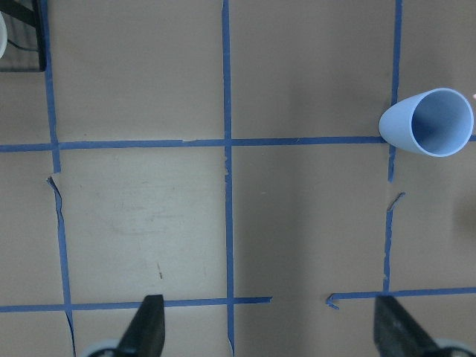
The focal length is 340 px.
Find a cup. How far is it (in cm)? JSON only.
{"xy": [430, 123], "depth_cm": 47.2}
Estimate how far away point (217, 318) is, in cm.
52.5
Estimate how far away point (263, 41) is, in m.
0.477
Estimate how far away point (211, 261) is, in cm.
51.3
